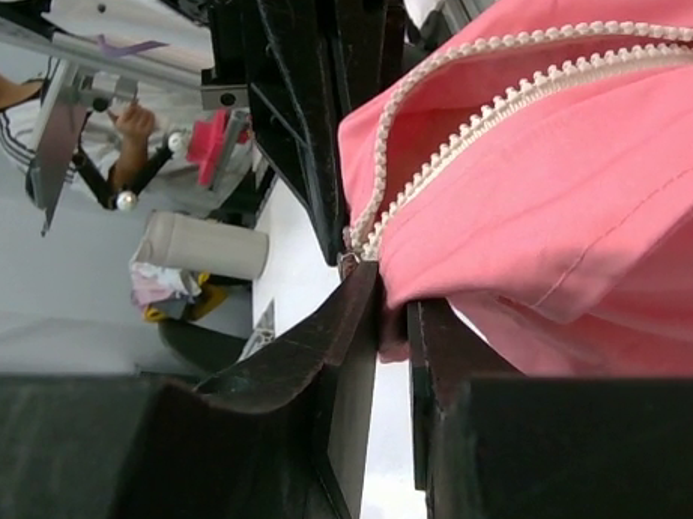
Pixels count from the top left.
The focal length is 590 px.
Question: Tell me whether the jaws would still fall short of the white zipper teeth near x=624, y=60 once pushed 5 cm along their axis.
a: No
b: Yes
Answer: a

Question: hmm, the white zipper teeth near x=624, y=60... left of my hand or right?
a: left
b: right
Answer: b

